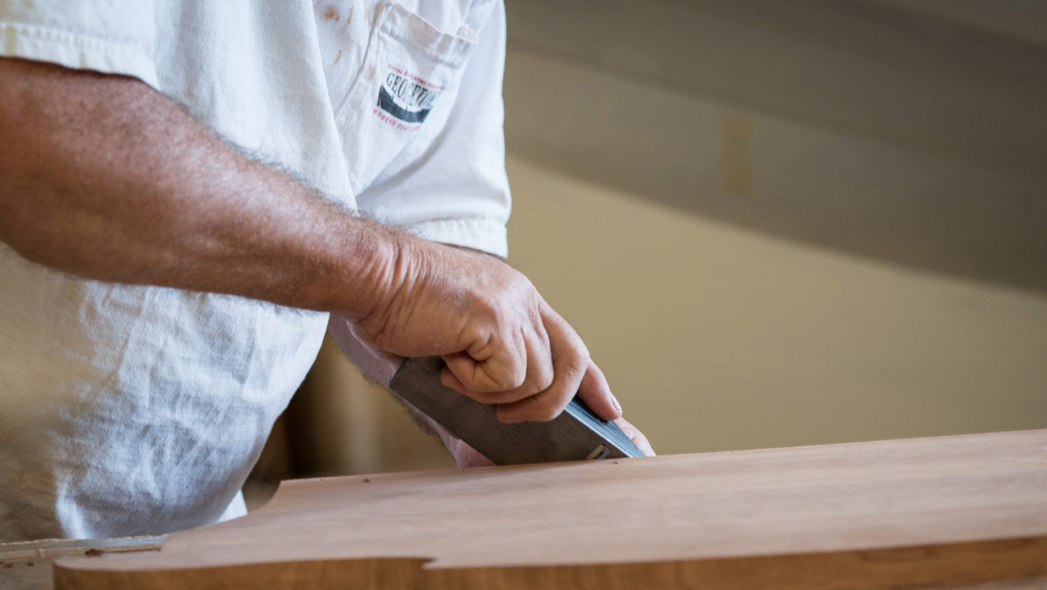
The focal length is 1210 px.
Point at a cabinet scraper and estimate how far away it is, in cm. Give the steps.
Position in the image: (508, 437)
Edges: (388, 384), (642, 455)
Apparent span = √((642 - 388)² + (455 - 384)²) = 264 px
Actual span ≈ 14.5 cm
Distance = focal length · actual span / apparent span = 1210 · 14.5 / 264 = 66.5 cm
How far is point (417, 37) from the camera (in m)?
0.724
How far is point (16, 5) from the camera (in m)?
0.506
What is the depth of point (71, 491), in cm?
67.4
